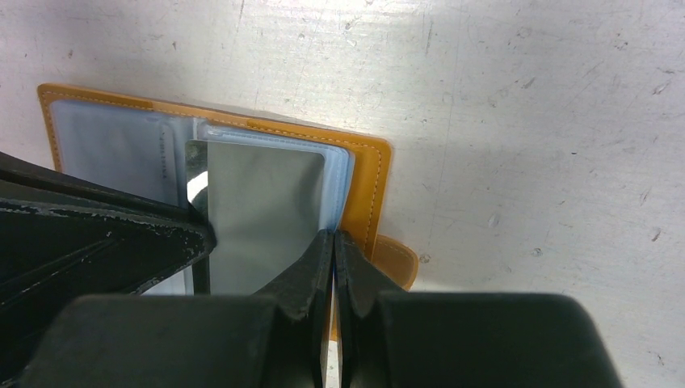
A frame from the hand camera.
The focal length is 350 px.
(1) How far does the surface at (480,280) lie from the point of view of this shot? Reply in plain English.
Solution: Looks like 147 millimetres.
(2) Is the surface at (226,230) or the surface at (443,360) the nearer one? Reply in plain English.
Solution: Going with the surface at (443,360).
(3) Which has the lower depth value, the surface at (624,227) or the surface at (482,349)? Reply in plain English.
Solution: The surface at (482,349) is in front.
